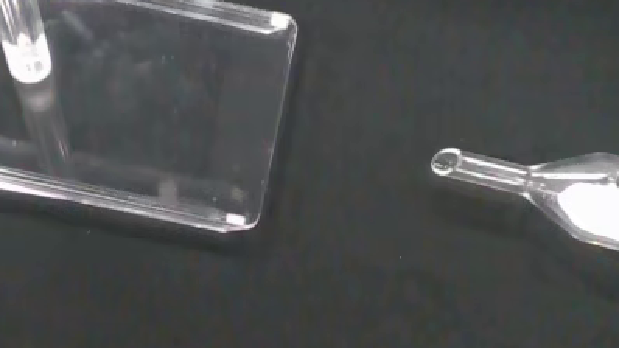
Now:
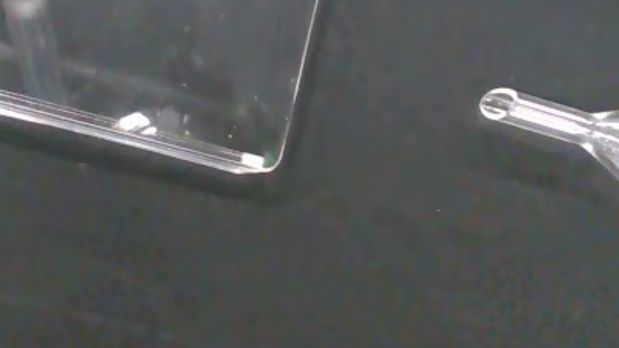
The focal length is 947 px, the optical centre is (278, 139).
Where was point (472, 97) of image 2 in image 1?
[424, 156]
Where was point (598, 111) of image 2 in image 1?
[532, 163]
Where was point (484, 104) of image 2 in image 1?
[435, 163]
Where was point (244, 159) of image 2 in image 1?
[228, 219]
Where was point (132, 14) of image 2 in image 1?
[129, 102]
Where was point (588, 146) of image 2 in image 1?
[527, 195]
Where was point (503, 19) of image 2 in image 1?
[449, 91]
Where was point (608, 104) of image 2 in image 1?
[542, 157]
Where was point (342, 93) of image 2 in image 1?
[312, 160]
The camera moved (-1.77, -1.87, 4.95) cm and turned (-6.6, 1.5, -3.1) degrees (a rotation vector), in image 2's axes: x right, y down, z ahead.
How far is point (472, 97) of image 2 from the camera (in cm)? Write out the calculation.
Same point in image 1: (424, 156)
Lens distortion: small
Corrected for the turn = (424, 156) rotated by (6.6, -1.5, 3.1) degrees = (401, 54)
Disparity in x = 401 − 472 = -71 px
Pixels from centre = 401 − 278 = 123 px
Depth = (focal length × move right − pixels from centre × move ahead) / disparity = (947 × (-1.77) − 123 × 4.95) / (-71) = (-1676.19 − 608.85) / (-71) = -2285.04 / (-71) = 32.2 cm
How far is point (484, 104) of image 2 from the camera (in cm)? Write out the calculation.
Same point in image 1: (435, 163)
Lens distortion: small
Corrected for the turn = (435, 163) rotated by (6.6, -1.5, 3.1) degrees = (412, 62)
Disparity in x = 412 − 484 = -72 px
Pixels from centre = 412 − 278 = 134 px
Depth = (focal length × move right − pixels from centre × move ahead) / disparity = (947 × (-1.77) − 134 × 4.95) / (-72) = (-1676.19 − 663.3) / (-72) = -2339.49 / (-72) = 32.5 cm
